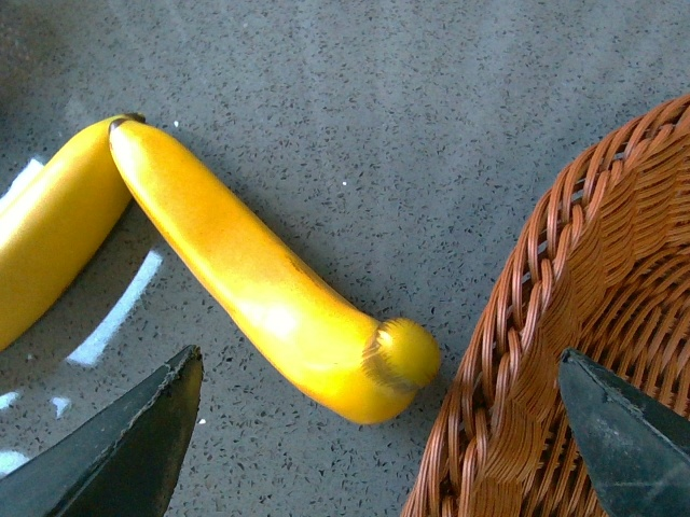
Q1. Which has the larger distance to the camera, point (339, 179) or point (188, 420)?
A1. point (339, 179)

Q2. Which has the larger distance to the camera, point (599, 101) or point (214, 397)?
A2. point (599, 101)

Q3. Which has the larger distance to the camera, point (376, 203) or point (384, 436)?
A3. point (376, 203)

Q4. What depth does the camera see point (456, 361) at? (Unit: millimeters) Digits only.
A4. 188

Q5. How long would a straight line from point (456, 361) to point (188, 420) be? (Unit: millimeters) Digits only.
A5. 128

